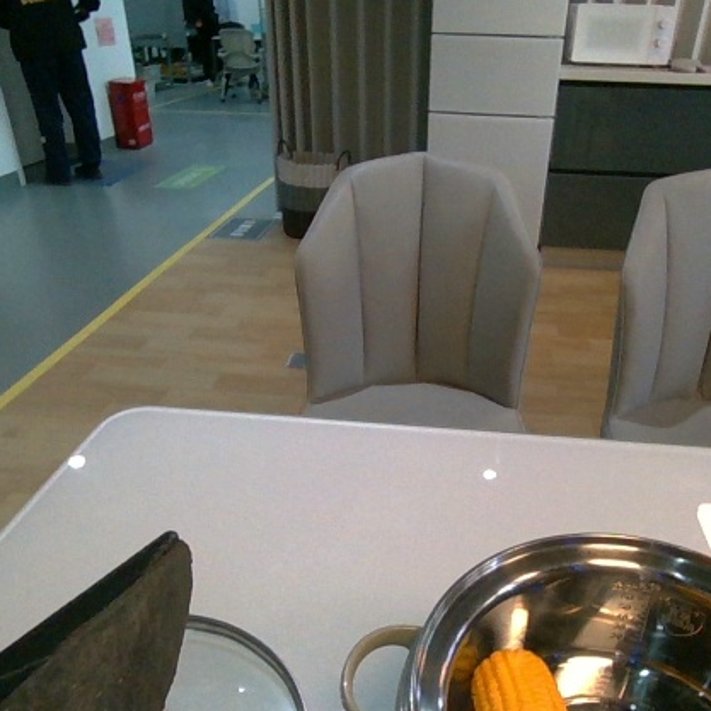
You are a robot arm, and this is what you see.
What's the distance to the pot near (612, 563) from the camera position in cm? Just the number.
41.2
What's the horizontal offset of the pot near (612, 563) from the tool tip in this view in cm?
right: 11.7
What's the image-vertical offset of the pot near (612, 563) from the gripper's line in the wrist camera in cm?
down: 21.2
